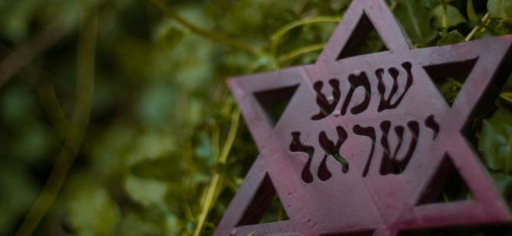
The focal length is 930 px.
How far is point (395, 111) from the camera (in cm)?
70.5
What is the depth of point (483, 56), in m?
0.684
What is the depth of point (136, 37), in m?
1.118
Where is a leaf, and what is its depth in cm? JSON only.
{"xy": [159, 169], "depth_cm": 89.9}
